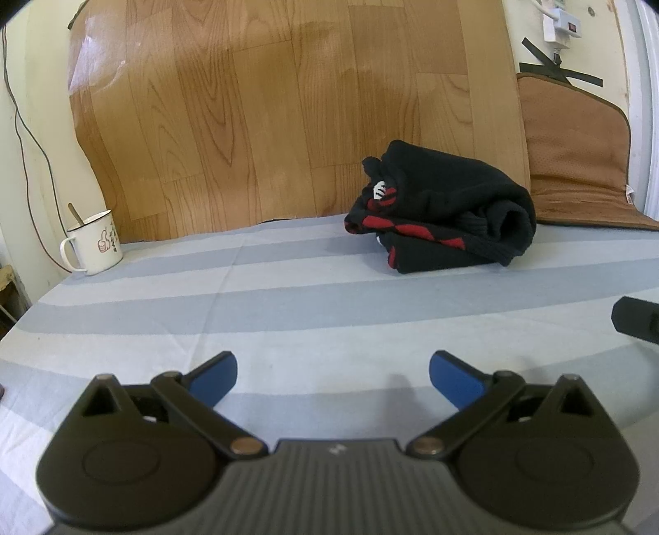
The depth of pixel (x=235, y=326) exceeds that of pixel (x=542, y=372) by 3.1 inches.
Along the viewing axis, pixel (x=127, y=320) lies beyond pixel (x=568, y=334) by 3.1 inches.
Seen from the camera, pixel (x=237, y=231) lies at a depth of 17.5 inches.
